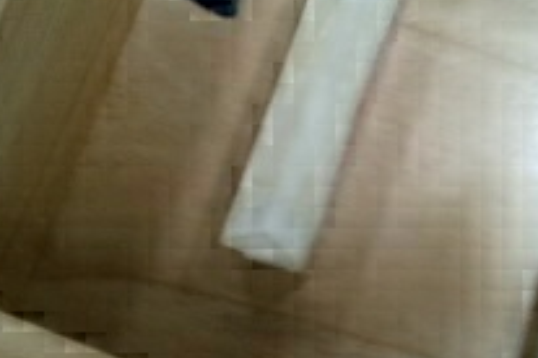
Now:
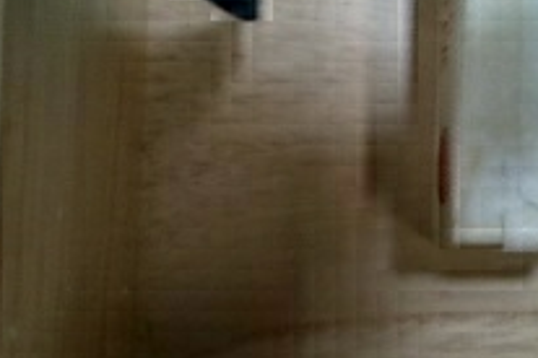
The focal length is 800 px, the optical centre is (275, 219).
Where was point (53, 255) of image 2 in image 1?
out of view
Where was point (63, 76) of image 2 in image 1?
[27, 82]
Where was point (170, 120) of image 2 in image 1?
[109, 131]
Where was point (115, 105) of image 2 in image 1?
[69, 109]
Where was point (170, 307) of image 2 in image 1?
[70, 241]
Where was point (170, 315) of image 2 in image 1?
[68, 246]
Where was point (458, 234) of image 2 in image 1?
[225, 239]
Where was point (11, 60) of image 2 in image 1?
out of view
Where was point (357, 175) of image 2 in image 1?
[207, 197]
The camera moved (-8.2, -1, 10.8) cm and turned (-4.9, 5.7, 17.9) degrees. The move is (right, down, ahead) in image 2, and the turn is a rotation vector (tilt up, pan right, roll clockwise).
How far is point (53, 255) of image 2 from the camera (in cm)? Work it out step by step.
Match in image 1: out of view, so can't triangulate
Estimated depth ≈ 14.0 cm
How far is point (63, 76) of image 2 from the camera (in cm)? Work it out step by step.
Match in image 1: (27, 82)
Lens distortion: small
Corrected for the turn = (27, 82) rotated by (4.9, -5.7, -17.9) degrees = (-110, 106)
Shift in x = -110 - 63 = -173 px
Pixels from centre = -110 - 275 = -385 px
Depth = (focal length * move right - pixels from centre * move ahead) / shift = (800 * (-8.2) - (-385) * 10.8) / (-173) = (-6560 - (-4158)) / (-173) = -2402 / (-173) = 13.9 cm
